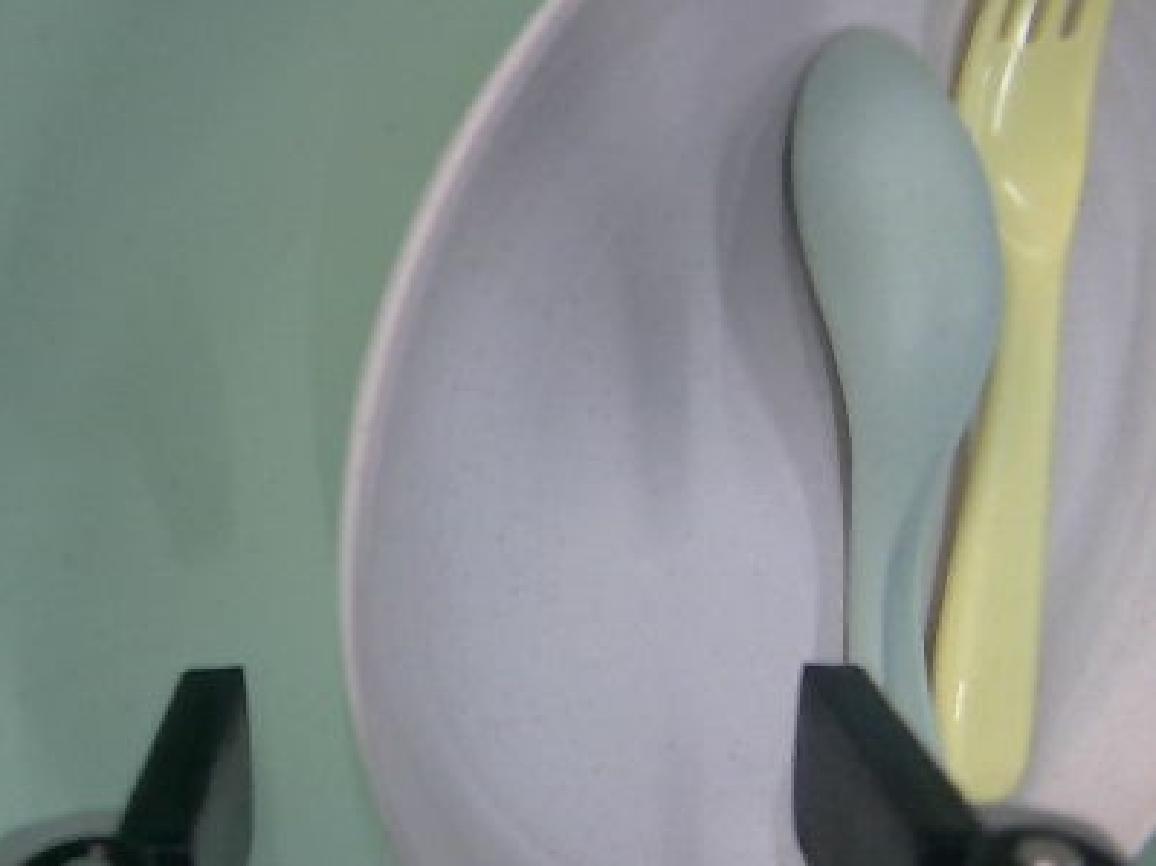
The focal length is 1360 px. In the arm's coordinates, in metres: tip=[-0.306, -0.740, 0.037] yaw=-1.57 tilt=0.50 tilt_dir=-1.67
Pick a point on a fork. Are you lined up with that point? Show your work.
Fork: at (1035, 39)
Where the gripper would land: (425, 657)
Error right in the picture ≈ 0.102 m
Error up in the picture ≈ 0.079 m
Picture right, in the arm's axes = (cos(yaw), sin(yaw)) = (cos(-1.57), sin(-1.57)) = (0.001, -1.000)
Picture up, in the arm's axes = (-sin(yaw), cos(yaw)) = (1.000, 0.001)
Move = error right × picture right + error up × picture up = 0.102 × (0.001, -1.000) + 0.079 × (1.000, 0.001) = (0.079, -0.102) m
Target = tip + move = (-0.306, -0.740) + (0.079, -0.102) = (-0.227, -0.842) m
Length of the move = √(0.079² + (-0.102)²) = 0.129 m
Lined up (within 0.02 m)? 0.129 ≥ 0.02, so no
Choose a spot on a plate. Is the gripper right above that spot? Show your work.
Plate: at (592, 545)
Where the gripper would land: (425, 657)
Error right in the picture ≈ 0.030 m
Error up in the picture ≈ 0.009 m
Picture right, in the arm's axes = (cos(yaw), sin(yaw)) = (cos(-1.57), sin(-1.57)) = (0.001, -1.000)
Picture up, in the arm's axes = (-sin(yaw), cos(yaw)) = (1.000, 0.001)
Move = error right × picture right + error up × picture up = 0.030 × (0.001, -1.000) + 0.009 × (1.000, 0.001) = (0.009, -0.030) m
Target = tip + move = (-0.306, -0.740) + (0.009, -0.030) = (-0.297, -0.770) m
Length of the move = √(0.009² + (-0.030)²) = 0.031 m
Lined up (within 0.02 m)? 0.031 ≥ 0.02, so no
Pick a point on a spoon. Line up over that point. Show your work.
Spoon: at (896, 212)
Where the gripper would land: (425, 657)
Error right in the picture ≈ 0.068 m
Error up in the picture ≈ 0.056 m
Picture right, in the arm's axes = (cos(yaw), sin(yaw)) = (cos(-1.57), sin(-1.57)) = (0.001, -1.000)
Picture up, in the arm's axes = (-sin(yaw), cos(yaw)) = (1.000, 0.001)
Move = error right × picture right + error up × picture up = 0.068 × (0.001, -1.000) + 0.056 × (1.000, 0.001) = (0.056, -0.068) m
Target = tip + move = (-0.306, -0.740) + (0.056, -0.068) = (-0.250, -0.808) m
Length of the move = √(0.056² + (-0.068)²) = 0.088 m
Lined up already (within 0.02 m)? 0.088 ≥ 0.02, so no
